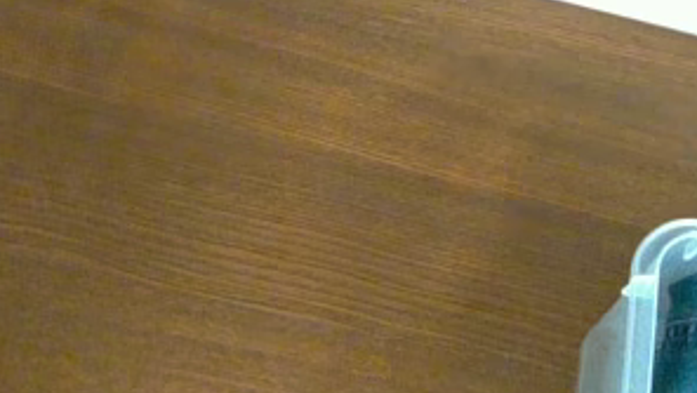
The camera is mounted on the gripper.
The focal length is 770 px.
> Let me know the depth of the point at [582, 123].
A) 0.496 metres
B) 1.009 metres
A
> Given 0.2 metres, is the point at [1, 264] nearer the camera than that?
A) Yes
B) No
B
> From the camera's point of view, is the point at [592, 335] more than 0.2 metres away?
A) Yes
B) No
A
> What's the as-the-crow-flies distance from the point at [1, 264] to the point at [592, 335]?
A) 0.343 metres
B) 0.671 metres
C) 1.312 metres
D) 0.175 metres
A
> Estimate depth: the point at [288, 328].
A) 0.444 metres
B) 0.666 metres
A
